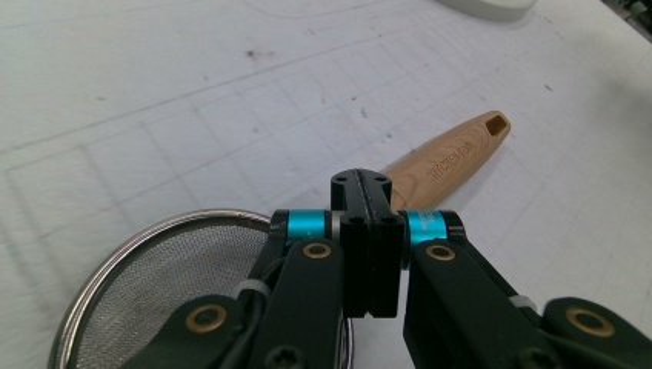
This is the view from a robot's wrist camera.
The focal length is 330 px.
depth at the strainer near (140, 283) - 8.4cm.
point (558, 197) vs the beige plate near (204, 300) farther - Not in frame.
